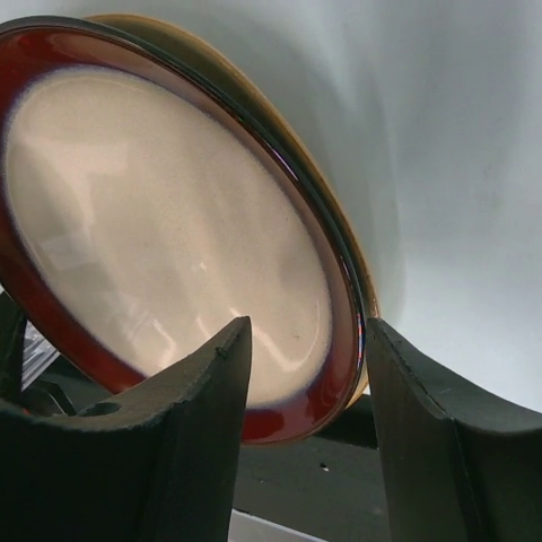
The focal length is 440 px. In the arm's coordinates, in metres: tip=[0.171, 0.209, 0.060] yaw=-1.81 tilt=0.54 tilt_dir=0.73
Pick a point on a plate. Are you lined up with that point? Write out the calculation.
Plate: pixel (138, 209)
Spot straight below the gripper: (328, 287)
Error right in the image ≈ -0.091 m
Error up in the image ≈ 0.013 m
Image right, in the arm's axes = (cos(yaw), sin(yaw)) = (cos(-1.81), sin(-1.81)) = (-0.237, -0.972)
Image up, in the arm's axes = (-sin(yaw), cos(yaw)) = (0.972, -0.237)
Move = error right × image right + error up × image up = -0.091 × (-0.237, -0.972) + 0.013 × (0.972, -0.237) = (0.034, 0.085) m
Target = tip + move = (0.171, 0.209) + (0.034, 0.085) = (0.205, 0.294) m
Distance to move = √(0.034² + 0.085²) = 0.092 m
Lined up (within 0.02 m)? 0.092 ≥ 0.02, so no
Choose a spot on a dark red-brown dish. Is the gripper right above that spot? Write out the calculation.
Dark red-brown dish: pixel (22, 50)
Spot straight below the gripper: (328, 287)
Error right in the image ≈ -0.112 m
Error up in the image ≈ 0.077 m
Image right, in the arm's axes = (cos(yaw), sin(yaw)) = (cos(-1.81), sin(-1.81)) = (-0.237, -0.972)
Image up, in the arm's axes = (-sin(yaw), cos(yaw)) = (0.972, -0.237)
Move = error right × image right + error up × image up = -0.112 × (-0.237, -0.972) + 0.077 × (0.972, -0.237) = (0.101, 0.091) m
Target = tip + move = (0.171, 0.209) + (0.101, 0.091) = (0.272, 0.300) m
Distance to move = √(0.101² + 0.091²) = 0.136 m
Lined up (within 0.02 m)? 0.136 ≥ 0.02, so no
